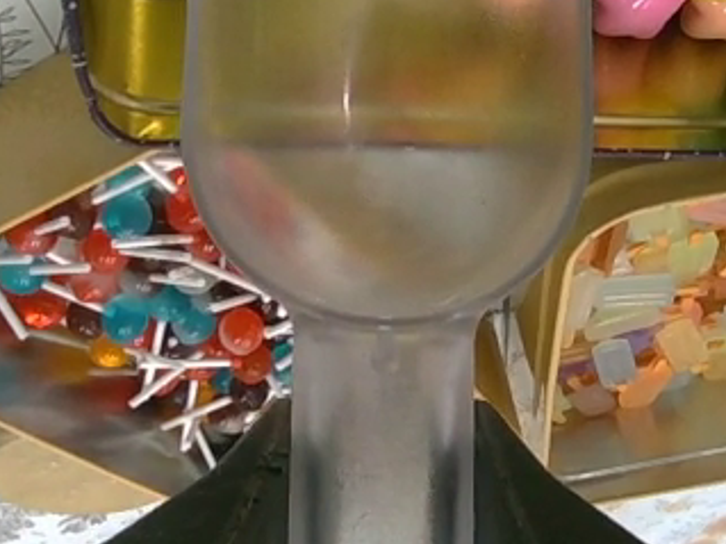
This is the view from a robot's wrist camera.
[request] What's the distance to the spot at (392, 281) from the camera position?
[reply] 11 centimeters
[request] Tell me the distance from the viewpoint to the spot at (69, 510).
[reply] 39 centimeters
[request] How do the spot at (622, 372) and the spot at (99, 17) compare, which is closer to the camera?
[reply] The spot at (99, 17)
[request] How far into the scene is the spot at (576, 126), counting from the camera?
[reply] 11 centimeters
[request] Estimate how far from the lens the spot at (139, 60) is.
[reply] 17 centimeters
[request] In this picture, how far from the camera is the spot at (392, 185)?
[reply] 11 centimeters
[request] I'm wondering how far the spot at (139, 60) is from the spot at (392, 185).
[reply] 8 centimeters
